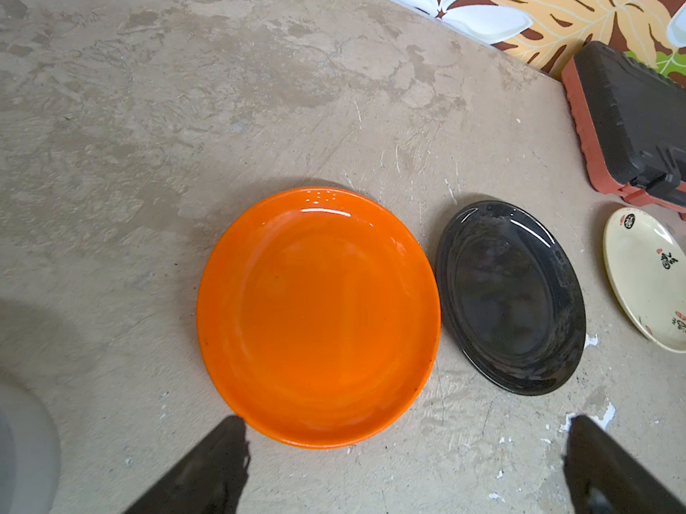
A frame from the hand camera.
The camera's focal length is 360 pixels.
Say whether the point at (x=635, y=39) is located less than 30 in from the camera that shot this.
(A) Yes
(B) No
(A)
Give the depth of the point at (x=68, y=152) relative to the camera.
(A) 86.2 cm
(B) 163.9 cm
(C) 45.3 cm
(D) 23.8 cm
(D)
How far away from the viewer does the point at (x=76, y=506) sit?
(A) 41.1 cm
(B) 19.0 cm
(B)
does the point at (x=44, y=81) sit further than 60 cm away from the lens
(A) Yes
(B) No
(B)
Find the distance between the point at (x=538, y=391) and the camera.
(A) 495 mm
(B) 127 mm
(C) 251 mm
(C)
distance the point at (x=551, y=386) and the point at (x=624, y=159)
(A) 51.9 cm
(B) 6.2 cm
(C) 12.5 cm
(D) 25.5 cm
(D)
